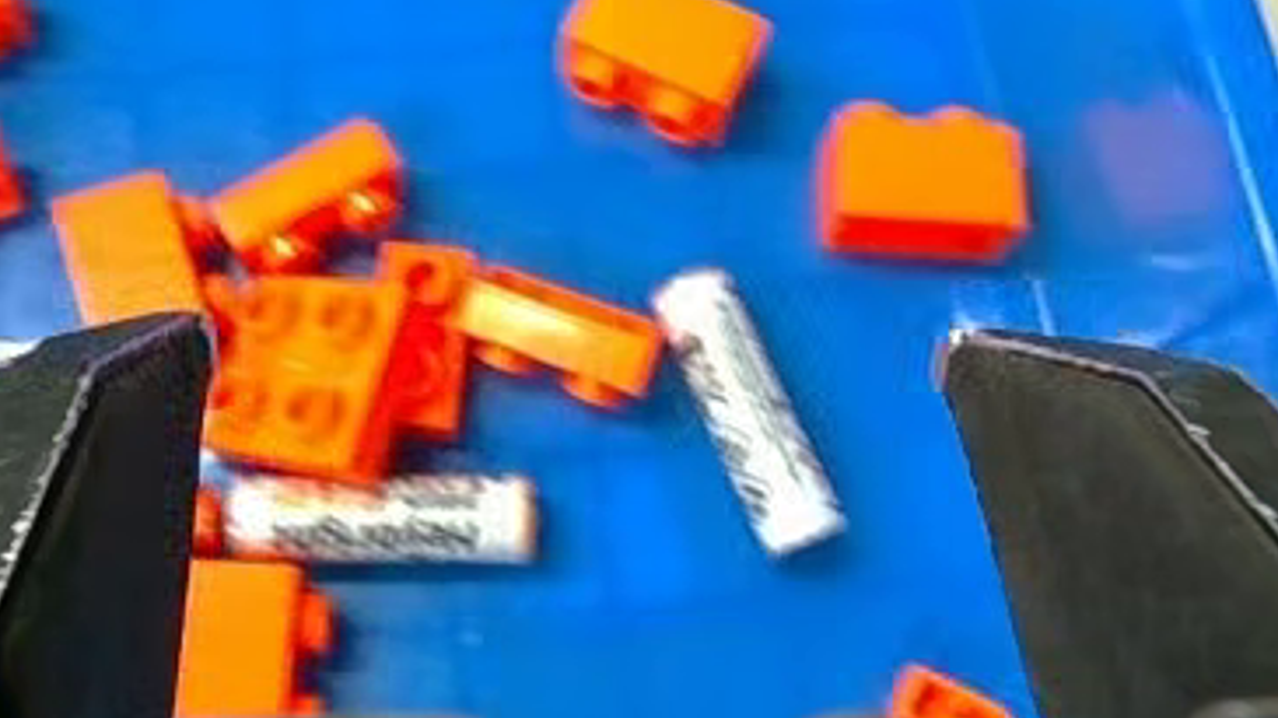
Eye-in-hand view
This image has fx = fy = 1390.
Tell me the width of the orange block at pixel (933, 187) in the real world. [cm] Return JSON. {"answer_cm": 2.4}
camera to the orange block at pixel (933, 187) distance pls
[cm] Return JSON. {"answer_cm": 22.9}
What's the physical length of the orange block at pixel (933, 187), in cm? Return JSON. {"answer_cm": 3.4}
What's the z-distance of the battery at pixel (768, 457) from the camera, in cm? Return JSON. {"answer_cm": 21.8}
